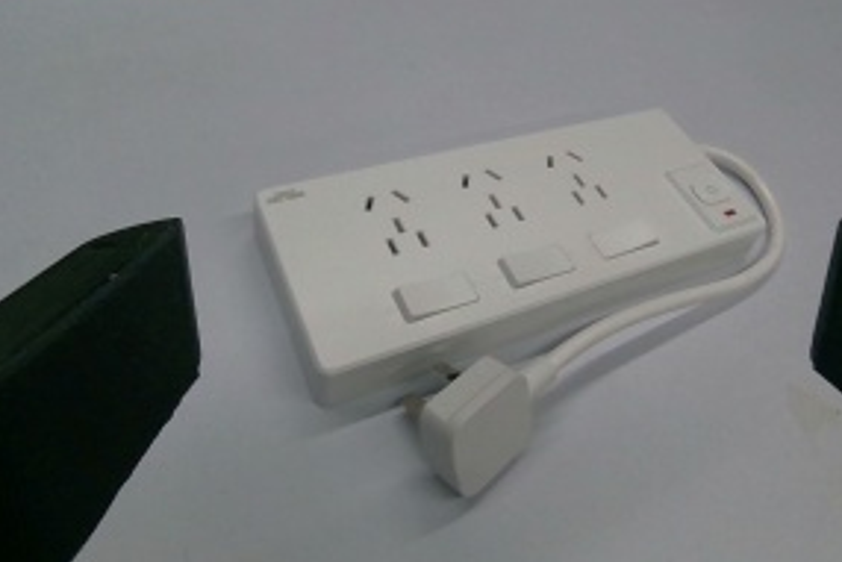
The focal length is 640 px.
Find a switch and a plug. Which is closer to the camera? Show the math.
Switch: at (543, 263), depth ≈ 25.3 cm
Plug: at (478, 416), depth ≈ 19.9 cm
Comparison: 19.9 < 25.3
Closer to the camera: plug
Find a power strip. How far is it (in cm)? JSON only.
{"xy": [451, 257], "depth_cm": 24.9}
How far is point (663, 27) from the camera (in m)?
0.44
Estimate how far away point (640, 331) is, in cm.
27.1
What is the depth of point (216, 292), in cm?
25.0
